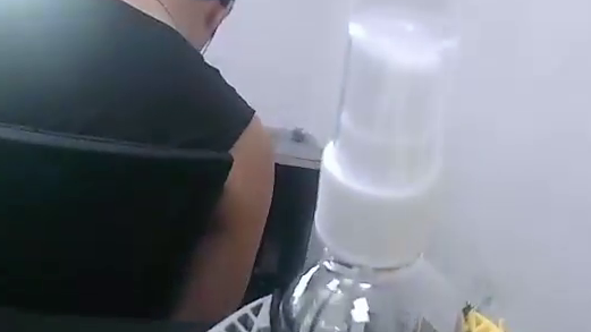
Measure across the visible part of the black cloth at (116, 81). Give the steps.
Physical size ≈ 15.5 cm
Edge pixels: (109, 138), (126, 5)
Apparent size = √((126 − 109)² + (138 − 5)²) = 134 px
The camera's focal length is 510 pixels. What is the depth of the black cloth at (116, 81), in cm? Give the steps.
Distance from the camera = focal length × physical size ÷ apparent size = 510 × 15.5 ÷ 134 = 59.0 cm
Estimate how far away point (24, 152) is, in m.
0.487
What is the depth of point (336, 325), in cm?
10.8
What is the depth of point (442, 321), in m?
0.111
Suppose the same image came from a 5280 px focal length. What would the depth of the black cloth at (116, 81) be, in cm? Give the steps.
Distance from the camera = focal length × physical size ÷ apparent size = 5280 × 15.5 ÷ 134 = 610.7 cm
